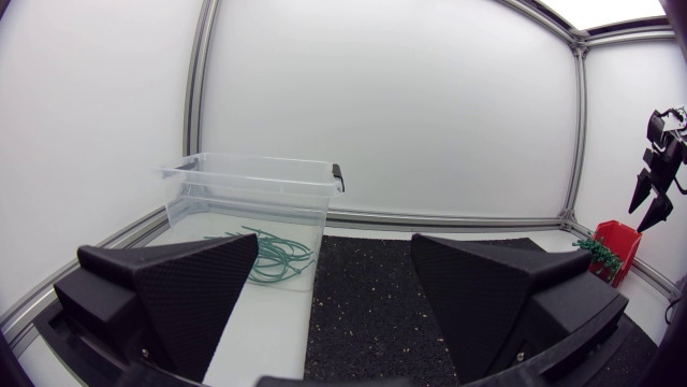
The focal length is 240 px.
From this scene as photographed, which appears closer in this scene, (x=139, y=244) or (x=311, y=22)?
(x=139, y=244)

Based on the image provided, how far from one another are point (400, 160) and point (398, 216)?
0.15 m

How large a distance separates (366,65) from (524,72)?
54.4cm

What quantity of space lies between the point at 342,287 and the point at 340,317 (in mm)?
69

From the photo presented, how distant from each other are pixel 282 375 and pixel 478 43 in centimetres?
85.0

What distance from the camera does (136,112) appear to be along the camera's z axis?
36.1 centimetres

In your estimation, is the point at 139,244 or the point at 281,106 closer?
the point at 139,244

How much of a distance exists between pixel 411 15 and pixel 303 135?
1.486 ft

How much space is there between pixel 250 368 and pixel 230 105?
1.947ft

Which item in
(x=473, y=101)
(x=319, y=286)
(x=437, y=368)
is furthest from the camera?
(x=473, y=101)

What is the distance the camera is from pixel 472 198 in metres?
0.64

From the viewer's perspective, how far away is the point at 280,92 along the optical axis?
23.16 inches

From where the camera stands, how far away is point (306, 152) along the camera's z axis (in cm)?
61.8

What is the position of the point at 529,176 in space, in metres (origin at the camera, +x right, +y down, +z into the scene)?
(0.666, 0.005, 0.630)

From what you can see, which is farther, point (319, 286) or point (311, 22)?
point (311, 22)

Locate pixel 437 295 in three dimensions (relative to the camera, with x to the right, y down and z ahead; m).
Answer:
(0.039, 0.045, 0.078)

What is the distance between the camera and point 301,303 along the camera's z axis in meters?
0.31

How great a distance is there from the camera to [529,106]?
0.58 metres

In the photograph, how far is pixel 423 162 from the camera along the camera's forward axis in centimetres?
62.3

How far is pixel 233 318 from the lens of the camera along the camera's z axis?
0.836 feet

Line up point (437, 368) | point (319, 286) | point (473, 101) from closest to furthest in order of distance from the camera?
1. point (437, 368)
2. point (319, 286)
3. point (473, 101)

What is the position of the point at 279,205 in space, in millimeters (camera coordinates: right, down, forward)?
(-67, 38, 295)

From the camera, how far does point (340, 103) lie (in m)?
0.59
